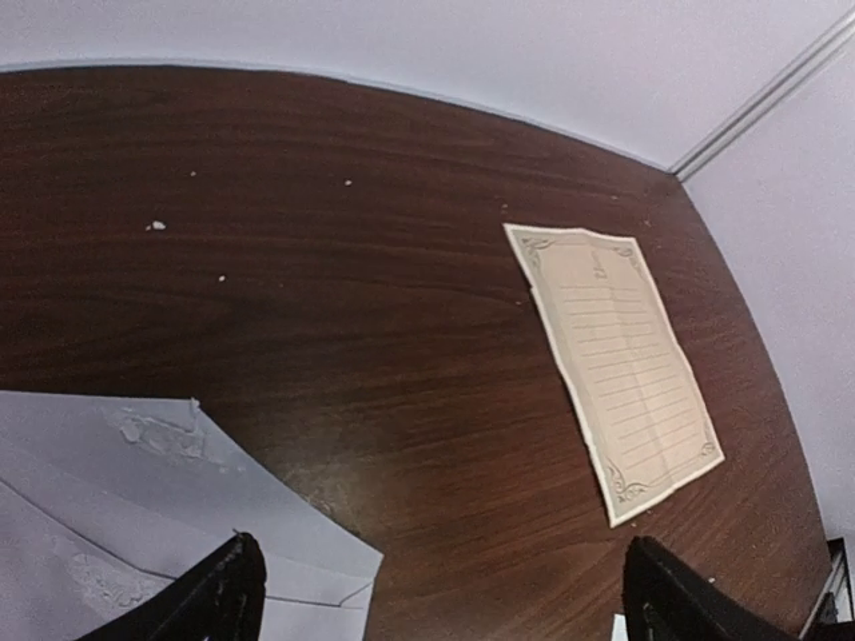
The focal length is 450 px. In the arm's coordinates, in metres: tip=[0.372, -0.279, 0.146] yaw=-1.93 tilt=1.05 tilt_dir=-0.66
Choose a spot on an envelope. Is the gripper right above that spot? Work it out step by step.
Envelope: pixel (138, 484)
Spot straight below the gripper: (322, 570)
Offset right in the picture ≈ -0.091 m
Offset up in the picture ≈ 0.024 m
Picture right, in the arm's axes = (cos(yaw), sin(yaw)) = (cos(-1.93), sin(-1.93)) = (-0.352, -0.936)
Picture up, in the arm's axes = (-sin(yaw), cos(yaw)) = (0.936, -0.352)
Move = offset right × picture right + offset up × picture up = -0.091 × (-0.352, -0.936) + 0.024 × (0.936, -0.352) = (0.054, 0.077) m
New position = tip + move = (0.372, -0.279) + (0.054, 0.077) = (0.426, -0.202) m
Length of the move = √(0.054² + 0.077²) = 0.094 m
Lined up (within 0.02 m)? 0.094 ≥ 0.02, so no
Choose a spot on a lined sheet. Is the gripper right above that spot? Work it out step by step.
Lined sheet: pixel (648, 433)
Spot straight below the gripper: (322, 570)
Offset right in the picture ≈ 0.254 m
Offset up in the picture ≈ 0.106 m
Picture right, in the arm's axes = (cos(yaw), sin(yaw)) = (cos(-1.93), sin(-1.93)) = (-0.352, -0.936)
Picture up, in the arm's axes = (-sin(yaw), cos(yaw)) = (0.936, -0.352)
Move = offset right × picture right + offset up × picture up = 0.254 × (-0.352, -0.936) + 0.106 × (0.936, -0.352) = (0.010, -0.275) m
New position = tip + move = (0.372, -0.279) + (0.010, -0.275) = (0.382, -0.554) m
Length of the move = √(0.010² + (-0.275)²) = 0.275 m
Lined up (within 0.02 m)? 0.275 ≥ 0.02, so no
